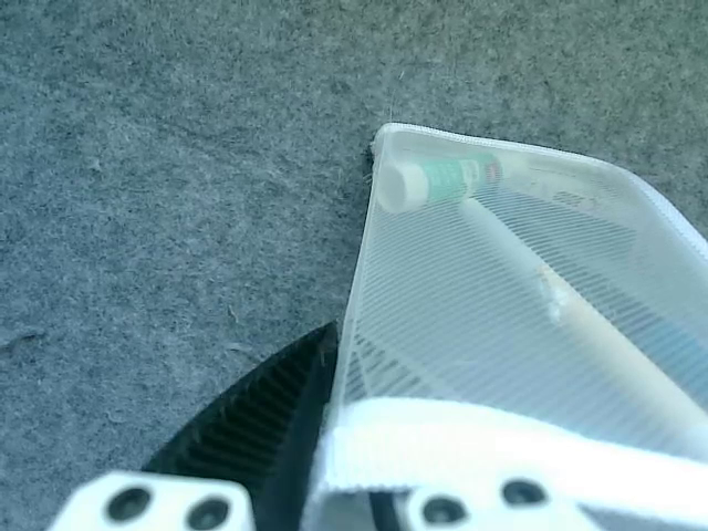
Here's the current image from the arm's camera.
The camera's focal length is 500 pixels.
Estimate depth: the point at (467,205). ~25.5 cm
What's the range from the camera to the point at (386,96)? ~26.1 cm
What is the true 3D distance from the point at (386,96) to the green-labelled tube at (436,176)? ~5.0 cm
